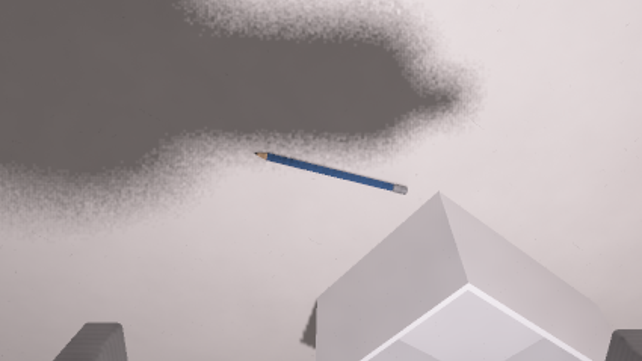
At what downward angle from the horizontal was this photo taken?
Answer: 56°
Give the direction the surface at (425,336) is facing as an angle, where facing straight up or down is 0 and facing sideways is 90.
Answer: 0°
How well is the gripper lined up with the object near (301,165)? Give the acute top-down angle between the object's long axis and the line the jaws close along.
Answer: 15°
